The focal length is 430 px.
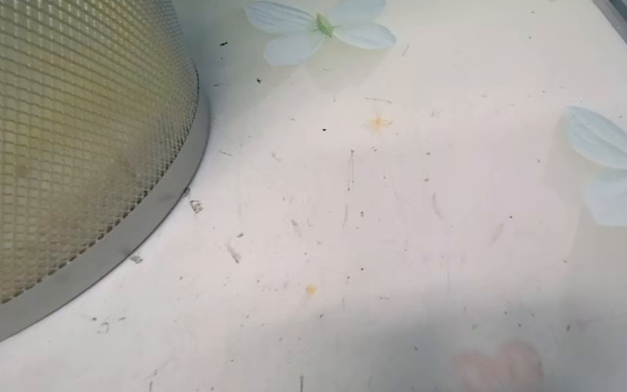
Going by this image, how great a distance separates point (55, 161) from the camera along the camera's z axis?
0.615 feet

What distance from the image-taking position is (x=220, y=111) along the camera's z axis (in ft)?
0.928

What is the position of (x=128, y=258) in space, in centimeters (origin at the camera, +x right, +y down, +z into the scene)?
(-7.8, 2.6, 22.8)

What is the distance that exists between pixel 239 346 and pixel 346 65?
178 mm

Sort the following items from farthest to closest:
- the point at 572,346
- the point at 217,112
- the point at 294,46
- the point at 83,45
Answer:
1. the point at 294,46
2. the point at 217,112
3. the point at 83,45
4. the point at 572,346

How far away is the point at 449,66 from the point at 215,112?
0.487 ft

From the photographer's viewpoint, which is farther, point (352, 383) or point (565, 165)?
point (565, 165)

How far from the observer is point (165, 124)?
0.228m

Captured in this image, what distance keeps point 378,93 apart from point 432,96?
3.4 cm

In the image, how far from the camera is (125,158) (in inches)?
8.26

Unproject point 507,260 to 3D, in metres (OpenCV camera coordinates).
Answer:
(0.090, 0.028, 0.187)

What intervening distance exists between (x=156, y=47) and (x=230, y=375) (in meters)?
0.135

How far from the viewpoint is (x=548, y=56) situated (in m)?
0.268

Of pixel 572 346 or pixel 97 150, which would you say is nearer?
pixel 572 346

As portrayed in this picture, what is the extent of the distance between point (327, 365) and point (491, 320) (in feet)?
0.227

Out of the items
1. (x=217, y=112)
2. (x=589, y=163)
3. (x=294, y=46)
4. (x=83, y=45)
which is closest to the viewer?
(x=83, y=45)

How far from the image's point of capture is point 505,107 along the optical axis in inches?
9.66

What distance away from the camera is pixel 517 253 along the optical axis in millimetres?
188

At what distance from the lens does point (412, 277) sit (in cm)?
19.3

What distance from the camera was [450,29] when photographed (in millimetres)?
302

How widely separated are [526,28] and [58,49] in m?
0.273

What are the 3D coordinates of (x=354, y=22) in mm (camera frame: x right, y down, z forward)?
(32, -120, 323)

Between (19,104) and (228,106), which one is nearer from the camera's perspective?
(19,104)
